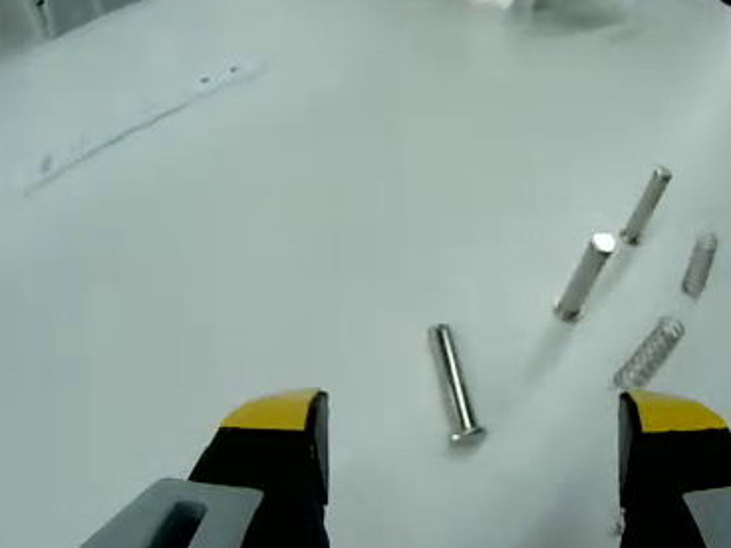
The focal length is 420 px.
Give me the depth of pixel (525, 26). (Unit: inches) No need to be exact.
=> 19
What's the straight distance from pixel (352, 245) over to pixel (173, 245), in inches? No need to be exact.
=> 5
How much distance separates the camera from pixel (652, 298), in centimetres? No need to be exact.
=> 21
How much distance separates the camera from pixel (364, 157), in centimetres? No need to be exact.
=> 30
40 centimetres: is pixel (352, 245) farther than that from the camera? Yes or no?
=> No.
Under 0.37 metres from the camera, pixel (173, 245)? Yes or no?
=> Yes.
